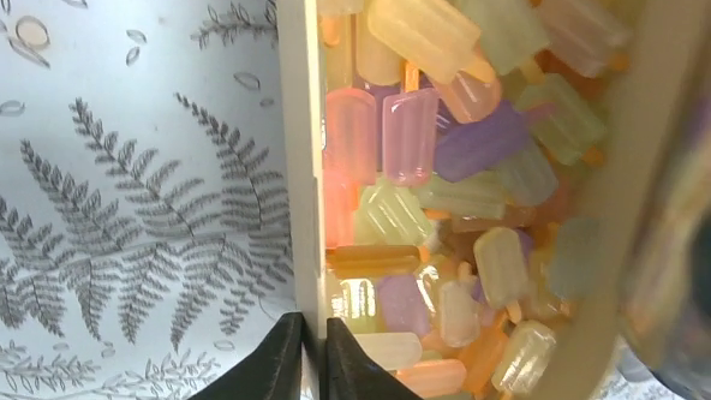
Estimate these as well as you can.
How big is the sideways gap from the hand to the beige container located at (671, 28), and which way in cm? No need to be exact.
Right by 10 cm.
If the hand keeps moving straight where it points, how far until the fingertips are level with the beige container in cm? No need to be exact.
~6 cm.
